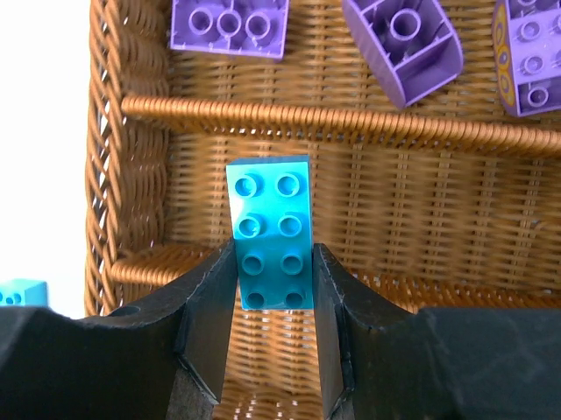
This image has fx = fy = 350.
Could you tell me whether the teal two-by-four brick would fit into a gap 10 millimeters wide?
No
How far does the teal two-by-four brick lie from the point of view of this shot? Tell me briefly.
The teal two-by-four brick lies at roughly 138 millimeters from the camera.
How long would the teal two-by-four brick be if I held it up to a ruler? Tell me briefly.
In real life, the teal two-by-four brick is about 63 millimeters long.
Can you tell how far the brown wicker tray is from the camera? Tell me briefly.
The brown wicker tray appears at a camera distance of 155 millimeters.
